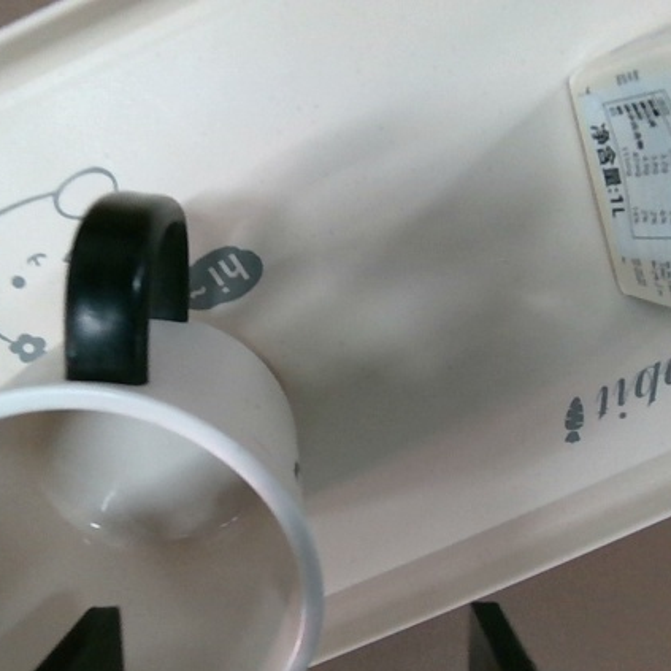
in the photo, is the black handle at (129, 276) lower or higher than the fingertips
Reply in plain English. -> In the photo, the black handle at (129, 276) appears higher than the fingertips.
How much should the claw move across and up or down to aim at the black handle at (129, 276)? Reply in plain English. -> The planar move that aligns the end effector with the black handle at (129, 276) is 0.029 m left and 0.087 m up.
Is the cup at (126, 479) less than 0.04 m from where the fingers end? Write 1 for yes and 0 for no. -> 0
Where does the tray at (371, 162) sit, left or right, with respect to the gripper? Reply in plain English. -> The side of the gripper that the tray at (371, 162) is on is the right.
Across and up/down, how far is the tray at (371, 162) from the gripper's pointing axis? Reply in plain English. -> The alignment correction needed for the tray at (371, 162) in gripper coordinates is 0.021 m right and 0.127 m up.
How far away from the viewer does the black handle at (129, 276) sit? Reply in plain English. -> The distance between the camera and the black handle at (129, 276) comes out to 0.117 m.
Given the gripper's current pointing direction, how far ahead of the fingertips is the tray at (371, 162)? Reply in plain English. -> Along where the gripper points, the separation between its tips and the tray at (371, 162) is 0.030 m.
